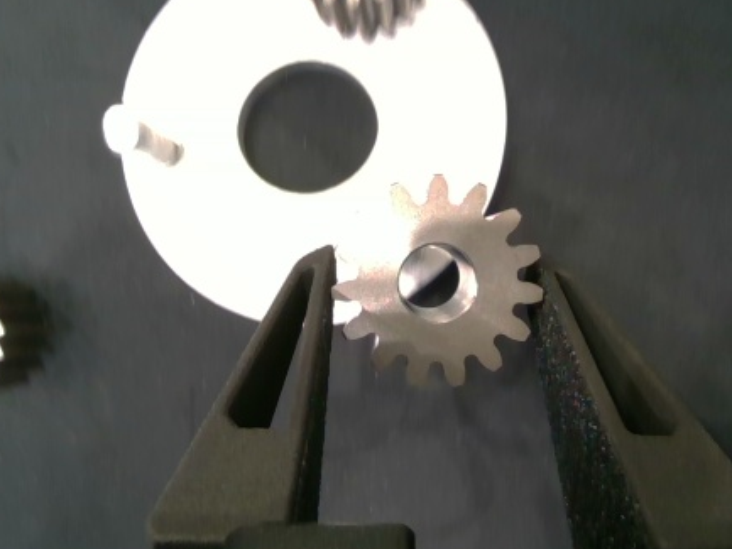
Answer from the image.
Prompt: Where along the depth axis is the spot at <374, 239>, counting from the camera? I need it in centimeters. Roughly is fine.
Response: Approx. 11 centimeters.

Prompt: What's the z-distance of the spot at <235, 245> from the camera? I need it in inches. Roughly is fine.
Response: Approx. 8 inches.

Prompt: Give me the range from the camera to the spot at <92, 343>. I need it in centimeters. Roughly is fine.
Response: Approx. 21 centimeters.

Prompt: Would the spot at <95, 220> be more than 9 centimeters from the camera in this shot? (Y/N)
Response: Y.

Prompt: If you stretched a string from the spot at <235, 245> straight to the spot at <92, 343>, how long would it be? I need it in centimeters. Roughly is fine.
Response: Approx. 7 centimeters.

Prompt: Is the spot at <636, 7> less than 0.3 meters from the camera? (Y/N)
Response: Y.

